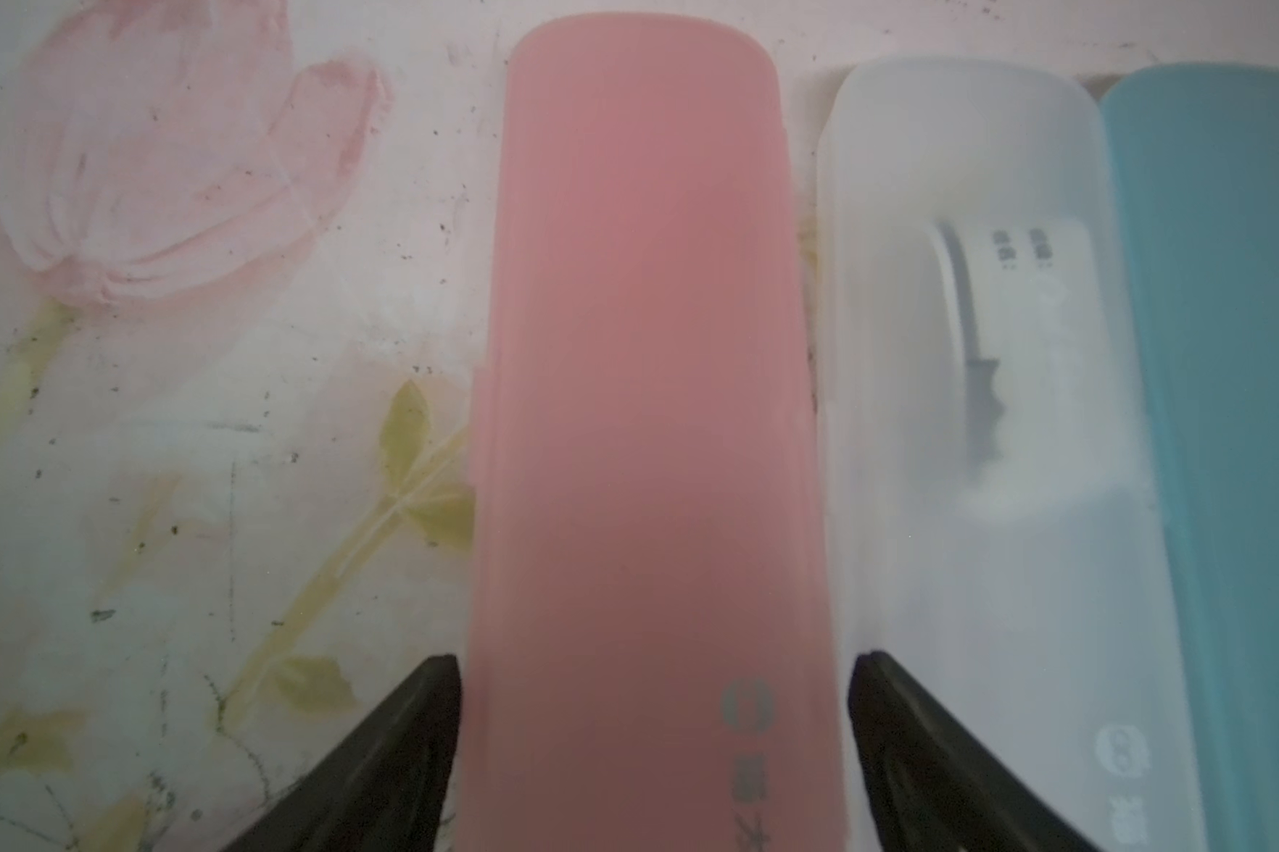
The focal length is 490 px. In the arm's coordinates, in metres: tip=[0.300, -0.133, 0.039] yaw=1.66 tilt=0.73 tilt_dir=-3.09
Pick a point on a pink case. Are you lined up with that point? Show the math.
Pink case: at (633, 512)
Where the gripper would land, going straight down: (655, 670)
Offset right in the picture ≈ -0.005 m
Offset up in the picture ≈ 0.032 m
Picture right, in the arm's axes = (cos(yaw), sin(yaw)) = (cos(1.66), sin(1.66)) = (-0.089, 0.996)
Picture up, in the arm's axes = (-sin(yaw), cos(yaw)) = (-0.996, -0.089)
Move = offset right * picture right + offset up * picture up = -0.005 * (-0.089, 0.996) + 0.032 * (-0.996, -0.089) = (-0.031, -0.008) m
New position = tip + move = (0.300, -0.133) + (-0.031, -0.008) = (0.269, -0.141) m
Length of the move = sqrt((-0.031)^2 + (-0.008)^2) = 0.032 m
Lined up (within 0.02 m)? 0.032 >= 0.02, so no
